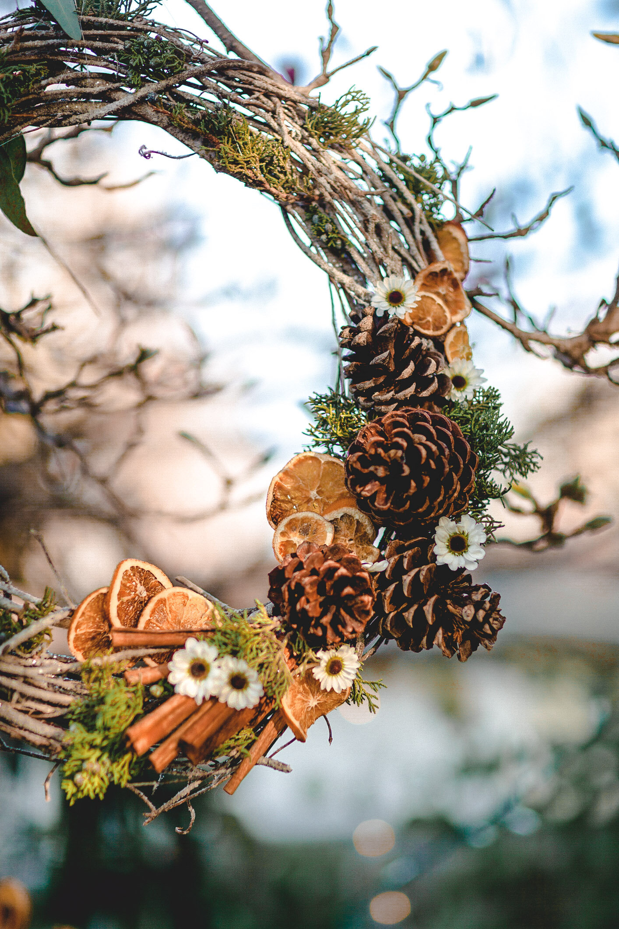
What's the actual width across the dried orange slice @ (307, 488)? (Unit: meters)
roughly 0.047 m
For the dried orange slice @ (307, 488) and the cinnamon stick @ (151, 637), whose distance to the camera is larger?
the dried orange slice
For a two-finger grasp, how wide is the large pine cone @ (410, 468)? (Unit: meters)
roughly 0.067 m
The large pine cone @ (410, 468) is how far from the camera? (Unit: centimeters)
roughly 31.0 cm
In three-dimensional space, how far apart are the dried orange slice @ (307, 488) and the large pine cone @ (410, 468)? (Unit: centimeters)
roughly 6.7 cm
